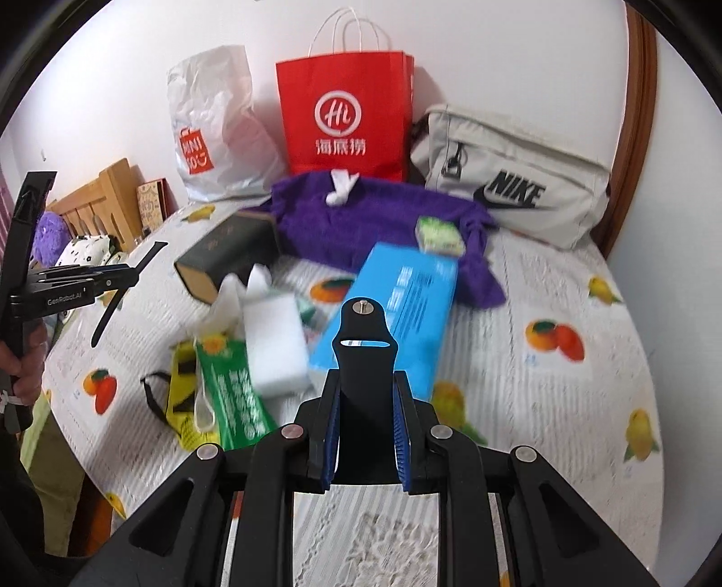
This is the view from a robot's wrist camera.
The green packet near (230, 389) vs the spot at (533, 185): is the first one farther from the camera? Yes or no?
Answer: no
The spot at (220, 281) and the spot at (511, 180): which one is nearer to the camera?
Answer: the spot at (220, 281)
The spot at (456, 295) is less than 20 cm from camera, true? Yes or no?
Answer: no
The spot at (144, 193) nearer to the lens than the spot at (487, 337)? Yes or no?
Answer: no
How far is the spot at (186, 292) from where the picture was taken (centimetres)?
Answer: 32.8 cm
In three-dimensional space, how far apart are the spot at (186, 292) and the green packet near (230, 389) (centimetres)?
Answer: 20.2 cm
